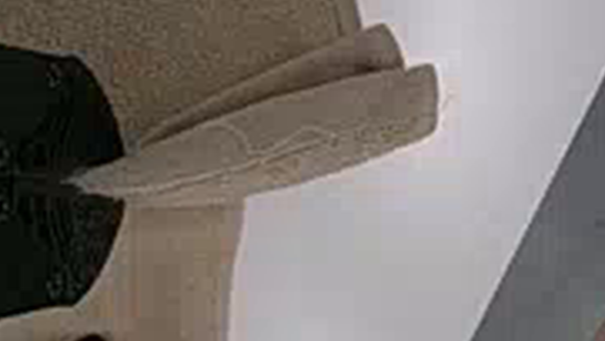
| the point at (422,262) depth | 56.1 cm |
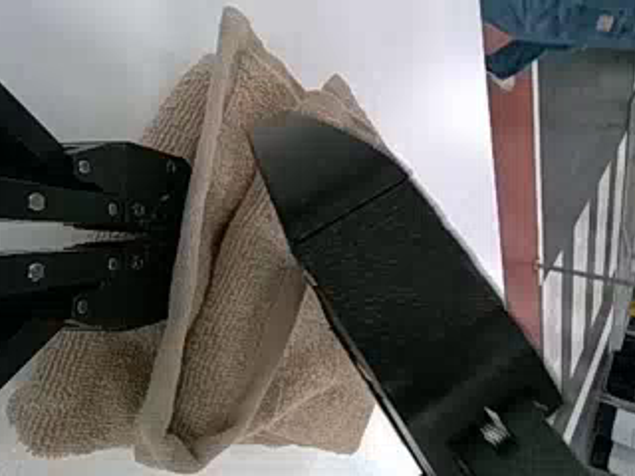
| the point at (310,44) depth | 25.8 cm |
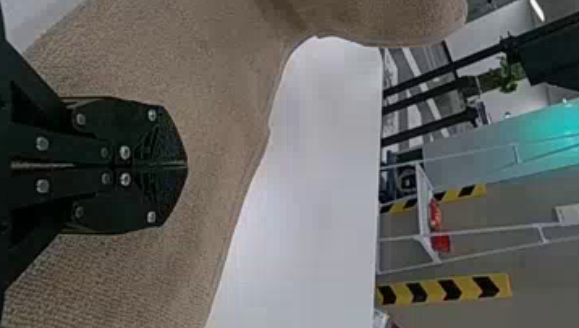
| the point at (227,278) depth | 26.1 cm |
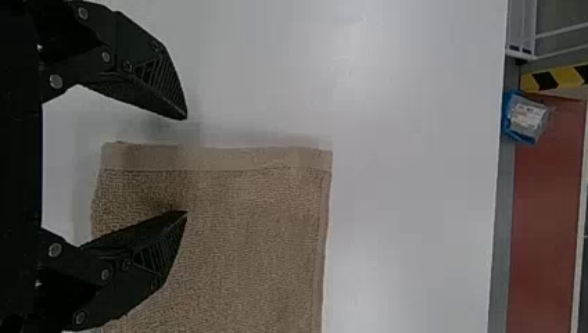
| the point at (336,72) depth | 25.3 cm |
